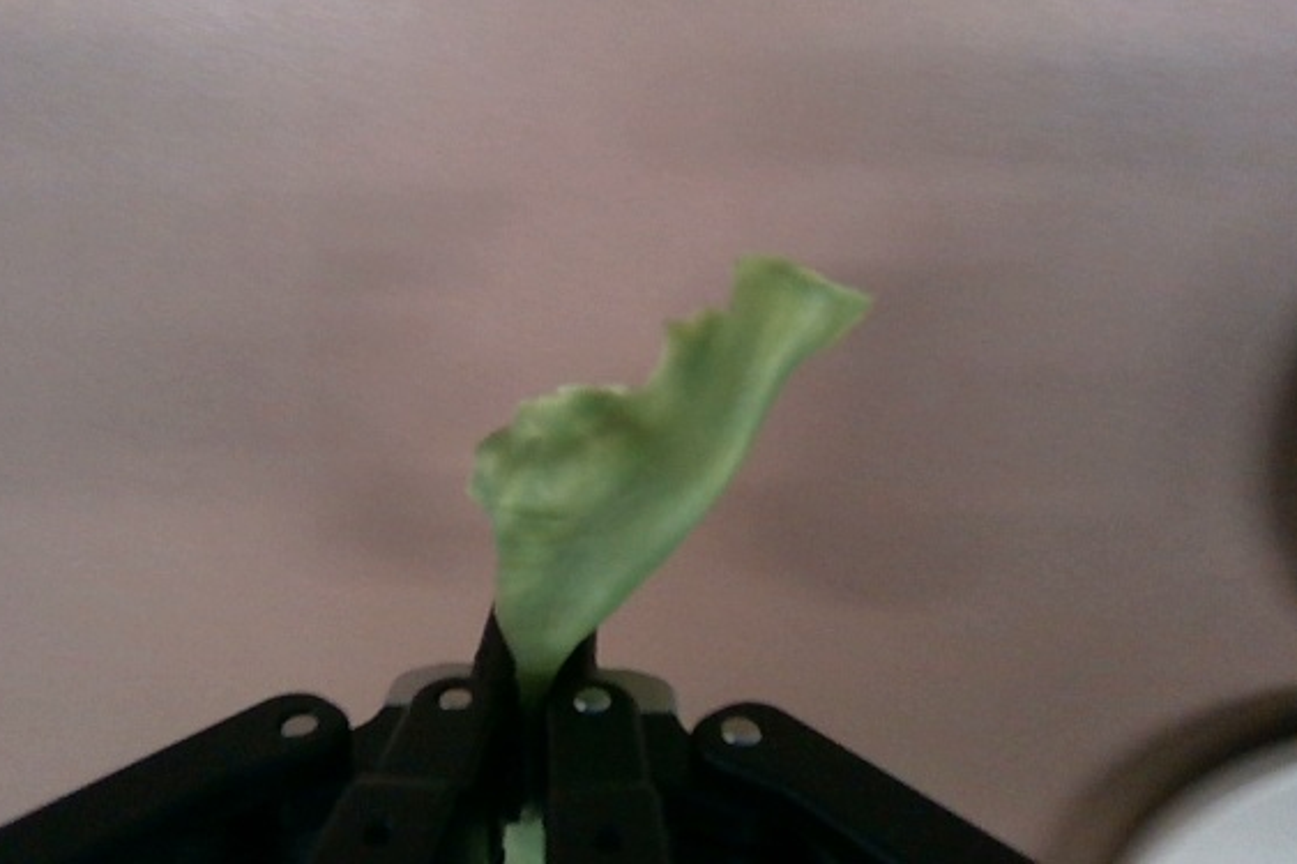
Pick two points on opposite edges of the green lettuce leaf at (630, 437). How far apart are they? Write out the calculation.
Real size ≈ 7.0 cm
Opposite edges: (496, 588), (787, 261)
Size in pixels = √((787 - 496)² + (588 - 261)²) = 438 px
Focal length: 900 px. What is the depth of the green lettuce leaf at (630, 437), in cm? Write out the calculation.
Distance = focal length × real size / size in pixels = 900 × 7.0 / 438 = 14.4 cm
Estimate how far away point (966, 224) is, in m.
0.259
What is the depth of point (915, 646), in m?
0.300
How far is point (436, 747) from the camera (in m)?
0.109
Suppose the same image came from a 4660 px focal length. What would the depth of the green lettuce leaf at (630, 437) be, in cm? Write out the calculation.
Distance = focal length × real size / size in pixels = 4660 × 7.0 / 438 = 74.5 cm
